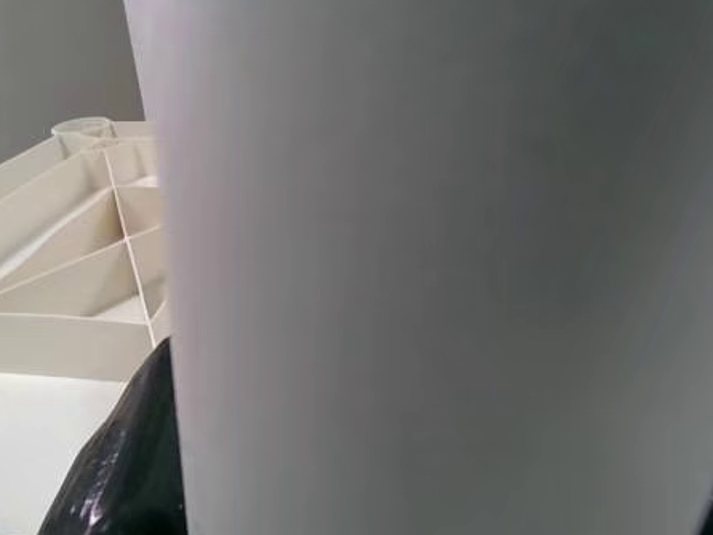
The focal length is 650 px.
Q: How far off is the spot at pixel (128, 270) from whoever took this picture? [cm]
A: roughly 38.0 centimeters
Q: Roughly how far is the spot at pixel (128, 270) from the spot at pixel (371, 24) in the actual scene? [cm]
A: roughly 36.2 centimeters
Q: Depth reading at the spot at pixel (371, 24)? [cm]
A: roughly 4.6 centimeters
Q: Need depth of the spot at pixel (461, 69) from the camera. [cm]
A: roughly 4.5 centimeters
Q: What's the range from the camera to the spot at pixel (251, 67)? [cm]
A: roughly 5.0 centimeters
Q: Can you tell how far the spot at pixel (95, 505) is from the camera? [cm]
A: roughly 5.9 centimeters
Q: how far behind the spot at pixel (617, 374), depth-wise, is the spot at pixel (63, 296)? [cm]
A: roughly 29.8 centimeters
